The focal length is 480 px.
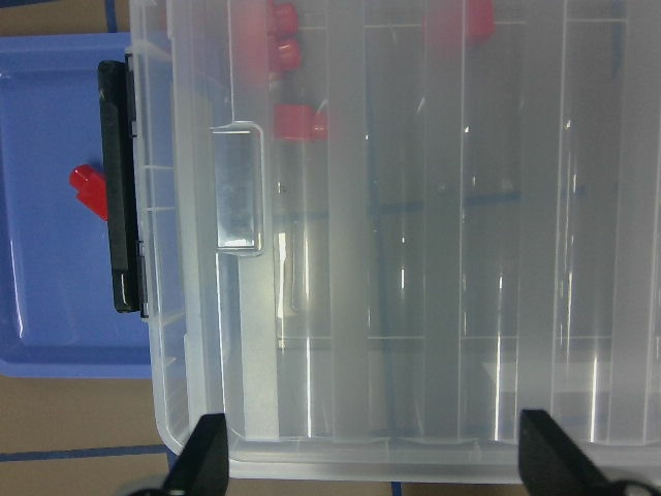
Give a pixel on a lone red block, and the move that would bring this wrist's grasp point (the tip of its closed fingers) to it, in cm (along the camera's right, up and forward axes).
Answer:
(91, 188), offset (-23.8, 11.5, 28.6)

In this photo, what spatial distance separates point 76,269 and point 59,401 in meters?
0.144

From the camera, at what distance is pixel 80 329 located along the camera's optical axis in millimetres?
493

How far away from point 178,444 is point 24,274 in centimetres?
30.1

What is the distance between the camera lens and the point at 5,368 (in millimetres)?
475

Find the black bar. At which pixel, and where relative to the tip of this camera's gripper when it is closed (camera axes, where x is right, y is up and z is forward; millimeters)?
(117, 186), offset (-160, 101, 167)

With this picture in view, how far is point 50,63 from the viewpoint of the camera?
0.455 m

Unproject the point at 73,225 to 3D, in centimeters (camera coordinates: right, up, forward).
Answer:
(-26.1, 2.4, 48.2)

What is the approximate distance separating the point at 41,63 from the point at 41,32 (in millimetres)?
34

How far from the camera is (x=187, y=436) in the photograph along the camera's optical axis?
316 millimetres

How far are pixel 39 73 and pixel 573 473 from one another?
541 mm

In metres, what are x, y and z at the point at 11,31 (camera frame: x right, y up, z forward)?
(-0.313, 0.213, 0.463)

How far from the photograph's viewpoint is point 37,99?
18.46 inches

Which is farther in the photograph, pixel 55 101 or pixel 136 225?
pixel 55 101

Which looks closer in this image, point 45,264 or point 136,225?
point 136,225

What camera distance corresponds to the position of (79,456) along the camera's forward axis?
20.19 inches

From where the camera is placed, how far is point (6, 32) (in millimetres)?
464

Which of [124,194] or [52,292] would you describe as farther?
[52,292]

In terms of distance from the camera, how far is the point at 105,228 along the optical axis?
18.90 inches
